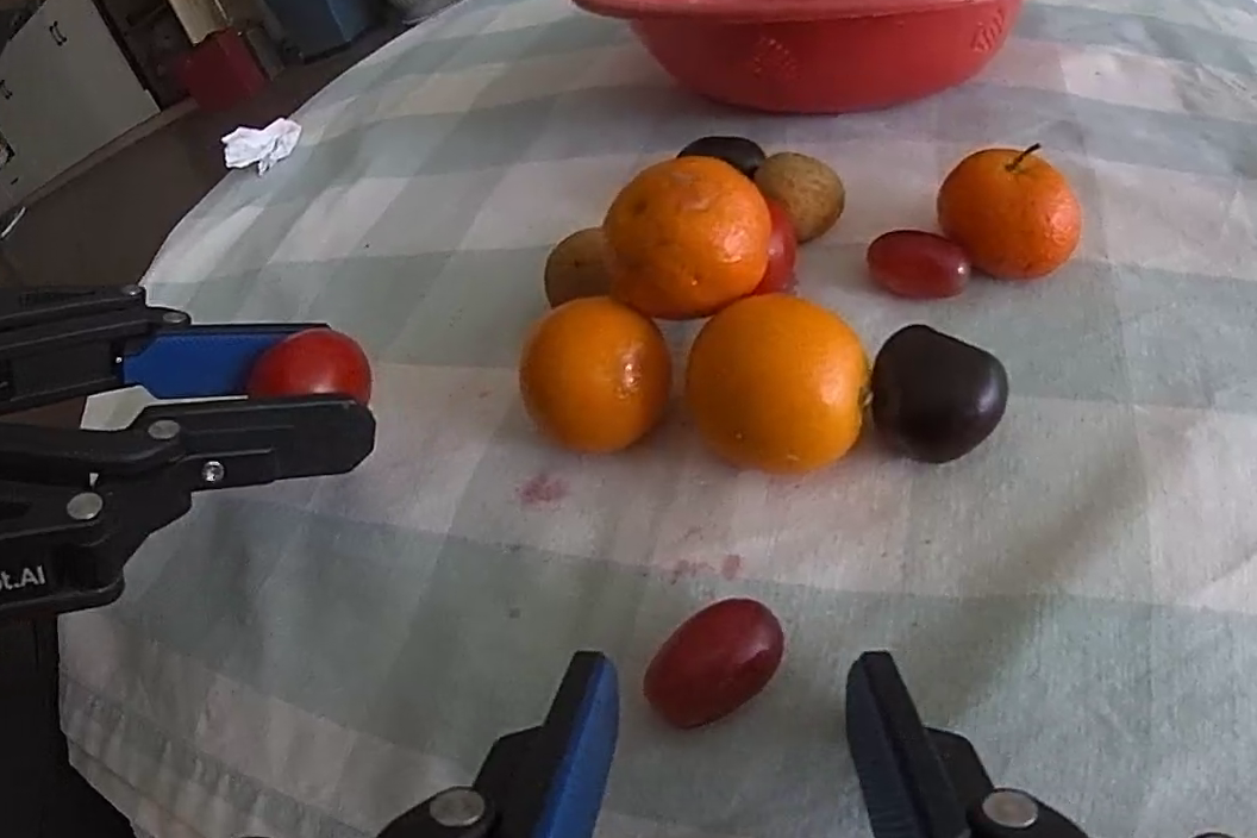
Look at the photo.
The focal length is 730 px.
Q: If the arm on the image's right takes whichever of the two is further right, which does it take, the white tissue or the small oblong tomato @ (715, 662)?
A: the small oblong tomato
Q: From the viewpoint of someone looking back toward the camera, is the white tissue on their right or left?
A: right
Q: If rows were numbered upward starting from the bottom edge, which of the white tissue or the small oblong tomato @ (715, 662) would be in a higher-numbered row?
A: the white tissue
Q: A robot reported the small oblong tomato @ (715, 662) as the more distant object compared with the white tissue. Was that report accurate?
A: no
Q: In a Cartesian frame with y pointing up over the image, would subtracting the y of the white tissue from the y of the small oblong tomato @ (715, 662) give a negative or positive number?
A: negative
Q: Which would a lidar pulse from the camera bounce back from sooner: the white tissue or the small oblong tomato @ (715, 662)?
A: the small oblong tomato
